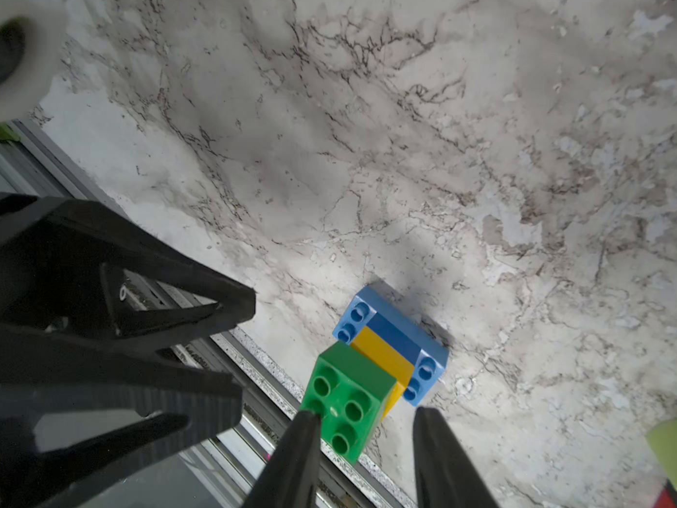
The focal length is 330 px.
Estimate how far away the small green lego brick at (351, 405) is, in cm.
12.2
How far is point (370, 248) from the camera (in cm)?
20.7
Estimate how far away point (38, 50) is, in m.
0.062
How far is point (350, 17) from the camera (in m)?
0.190
